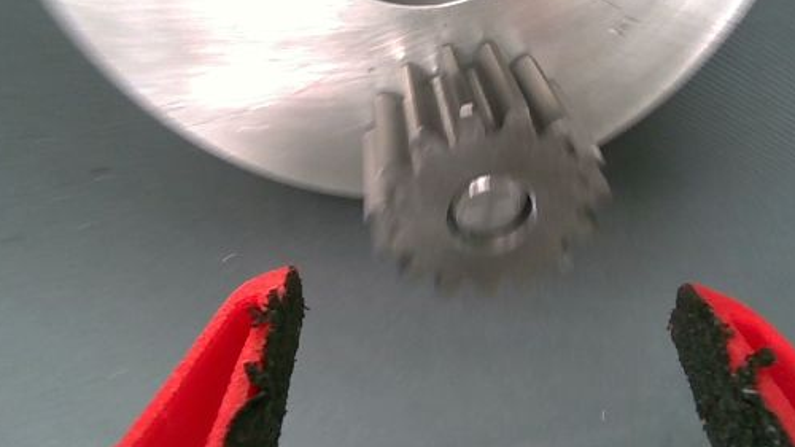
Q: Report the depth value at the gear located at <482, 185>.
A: around 0.098 m
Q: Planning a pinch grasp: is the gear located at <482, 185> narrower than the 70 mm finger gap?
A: yes
